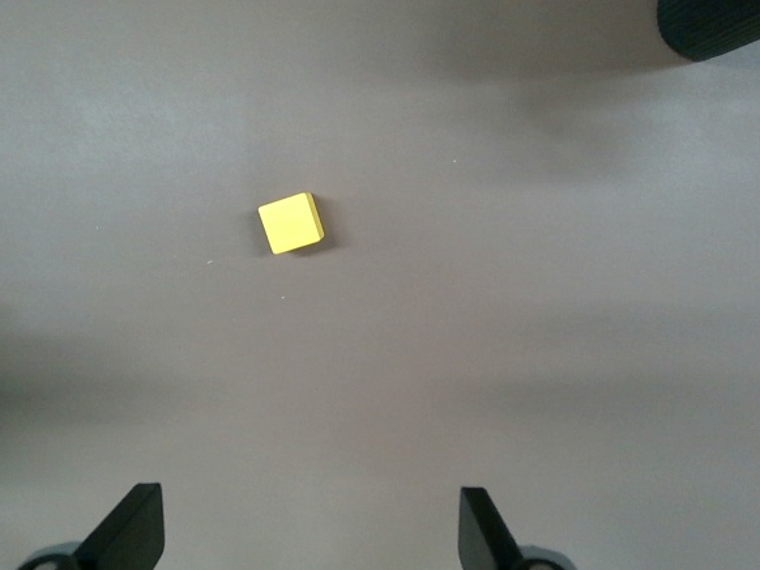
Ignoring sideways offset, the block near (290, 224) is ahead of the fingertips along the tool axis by 349 millimeters.
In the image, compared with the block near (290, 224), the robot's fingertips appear lower.
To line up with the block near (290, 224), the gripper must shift left.
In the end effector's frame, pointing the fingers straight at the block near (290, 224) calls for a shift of 44 millimeters to the left and 110 millimeters up.
